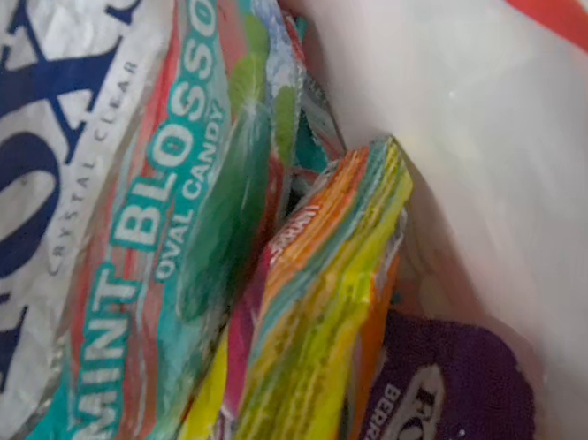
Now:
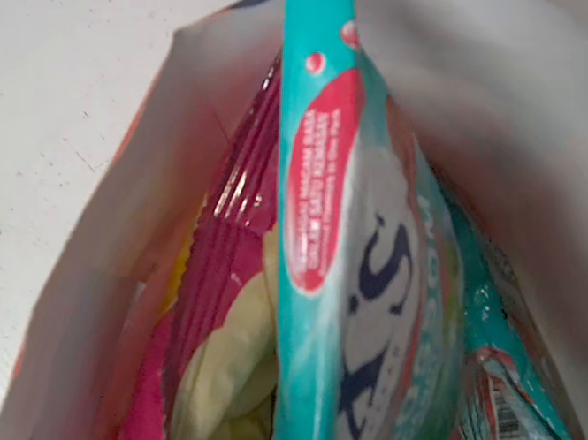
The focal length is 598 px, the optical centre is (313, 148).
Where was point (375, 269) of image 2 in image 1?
out of view
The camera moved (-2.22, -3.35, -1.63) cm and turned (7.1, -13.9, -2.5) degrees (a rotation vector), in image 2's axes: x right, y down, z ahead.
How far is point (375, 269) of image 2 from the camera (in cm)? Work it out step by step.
In image 1: out of view, so can't triangulate
Depth: about 10.2 cm
